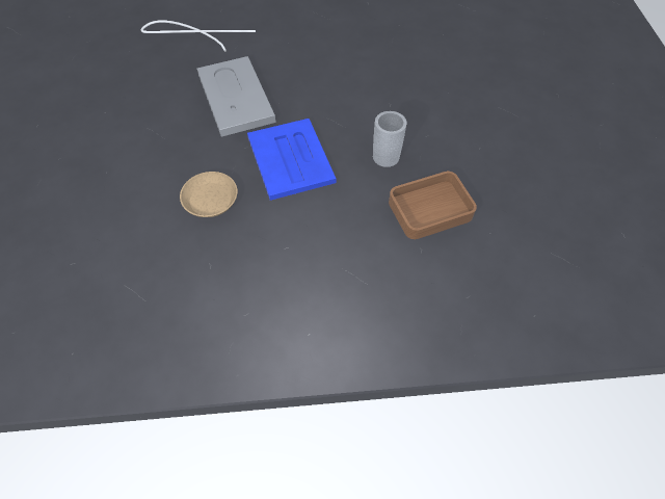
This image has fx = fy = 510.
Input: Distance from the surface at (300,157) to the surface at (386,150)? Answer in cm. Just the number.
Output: 12
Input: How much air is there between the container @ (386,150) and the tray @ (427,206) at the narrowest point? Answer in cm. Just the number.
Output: 5
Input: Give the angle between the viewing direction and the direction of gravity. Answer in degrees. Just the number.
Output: 32
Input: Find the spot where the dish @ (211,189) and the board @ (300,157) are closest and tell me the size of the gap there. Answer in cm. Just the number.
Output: 4
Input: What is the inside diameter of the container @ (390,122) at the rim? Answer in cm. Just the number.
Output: 3
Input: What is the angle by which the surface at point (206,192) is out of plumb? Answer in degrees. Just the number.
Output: 90
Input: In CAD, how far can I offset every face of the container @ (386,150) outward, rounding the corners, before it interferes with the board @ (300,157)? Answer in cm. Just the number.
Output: 6
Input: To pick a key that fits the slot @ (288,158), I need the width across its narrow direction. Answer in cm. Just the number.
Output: 2
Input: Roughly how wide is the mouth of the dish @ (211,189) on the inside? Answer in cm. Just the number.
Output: 7
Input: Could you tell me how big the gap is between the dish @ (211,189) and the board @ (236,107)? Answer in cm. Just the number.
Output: 8
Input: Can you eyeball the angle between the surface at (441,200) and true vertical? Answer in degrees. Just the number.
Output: 90
